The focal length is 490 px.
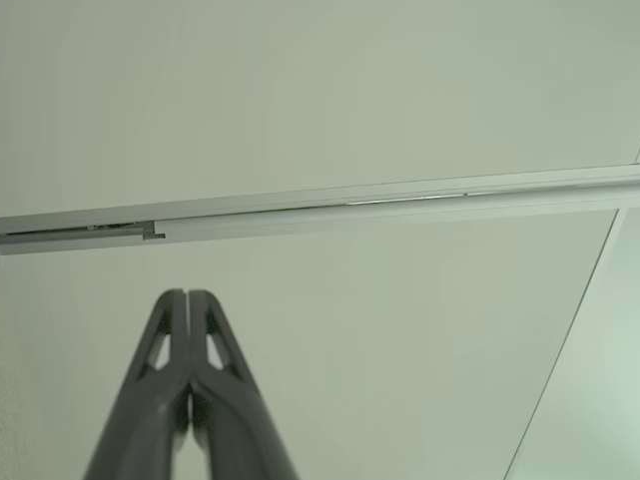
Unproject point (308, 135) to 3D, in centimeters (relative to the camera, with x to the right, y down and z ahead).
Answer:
(-1.9, -14.8, 71.8)

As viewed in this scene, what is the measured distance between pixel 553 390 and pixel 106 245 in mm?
944

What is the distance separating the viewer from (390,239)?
84.3 cm

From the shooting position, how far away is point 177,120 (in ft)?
2.134

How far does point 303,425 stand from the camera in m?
1.010

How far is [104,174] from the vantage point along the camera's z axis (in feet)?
2.142

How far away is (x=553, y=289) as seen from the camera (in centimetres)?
99.0

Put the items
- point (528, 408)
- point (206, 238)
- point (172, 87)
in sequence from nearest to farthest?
point (172, 87)
point (206, 238)
point (528, 408)

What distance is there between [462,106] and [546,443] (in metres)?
0.843

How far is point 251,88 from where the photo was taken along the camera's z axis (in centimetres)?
66.1

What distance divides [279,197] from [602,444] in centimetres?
102.6

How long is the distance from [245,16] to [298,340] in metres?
0.542

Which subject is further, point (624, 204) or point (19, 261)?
point (624, 204)

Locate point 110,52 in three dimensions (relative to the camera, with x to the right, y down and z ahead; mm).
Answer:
(-259, -239, 584)

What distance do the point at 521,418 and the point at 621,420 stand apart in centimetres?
23.9

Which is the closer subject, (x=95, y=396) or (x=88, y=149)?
(x=88, y=149)

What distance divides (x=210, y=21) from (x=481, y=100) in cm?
39.8

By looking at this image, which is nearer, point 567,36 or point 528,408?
point 567,36

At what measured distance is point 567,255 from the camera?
0.957 metres

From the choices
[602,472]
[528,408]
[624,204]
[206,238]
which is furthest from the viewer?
[602,472]

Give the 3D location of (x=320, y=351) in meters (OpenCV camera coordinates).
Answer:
(-0.001, 0.207, 0.922)

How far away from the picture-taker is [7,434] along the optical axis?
331mm

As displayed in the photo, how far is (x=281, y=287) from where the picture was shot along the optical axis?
0.832 metres
